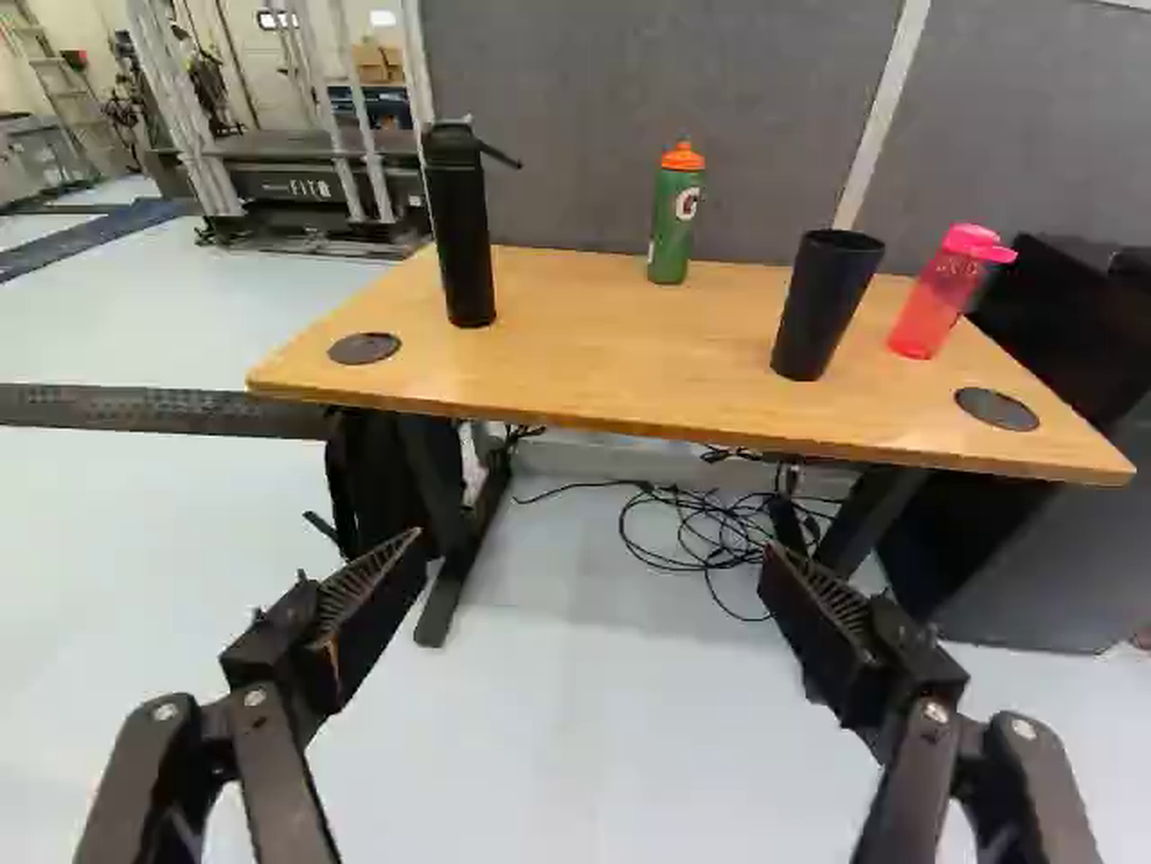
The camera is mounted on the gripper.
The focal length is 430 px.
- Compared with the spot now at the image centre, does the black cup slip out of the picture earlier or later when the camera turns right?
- Later
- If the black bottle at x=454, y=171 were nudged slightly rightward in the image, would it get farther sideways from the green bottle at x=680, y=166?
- No
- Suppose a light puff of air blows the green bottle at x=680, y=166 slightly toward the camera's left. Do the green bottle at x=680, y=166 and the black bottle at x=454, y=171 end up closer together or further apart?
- Closer together
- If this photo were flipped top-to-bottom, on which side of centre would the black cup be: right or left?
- Right
